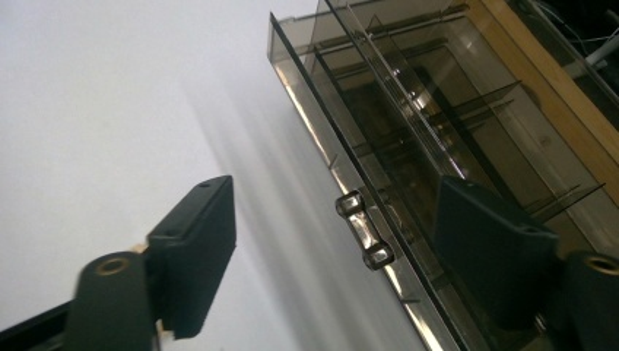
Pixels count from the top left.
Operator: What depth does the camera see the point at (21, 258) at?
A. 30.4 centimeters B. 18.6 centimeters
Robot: B.
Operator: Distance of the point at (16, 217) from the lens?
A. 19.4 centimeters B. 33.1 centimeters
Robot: A.
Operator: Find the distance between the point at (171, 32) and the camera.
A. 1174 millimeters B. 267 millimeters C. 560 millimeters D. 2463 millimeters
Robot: B.
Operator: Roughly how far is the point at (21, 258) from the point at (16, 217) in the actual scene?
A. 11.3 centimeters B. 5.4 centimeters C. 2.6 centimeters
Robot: C.
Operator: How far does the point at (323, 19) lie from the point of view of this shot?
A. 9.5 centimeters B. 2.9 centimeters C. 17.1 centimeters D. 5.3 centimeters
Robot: C.
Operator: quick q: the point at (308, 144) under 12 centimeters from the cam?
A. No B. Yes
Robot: A.
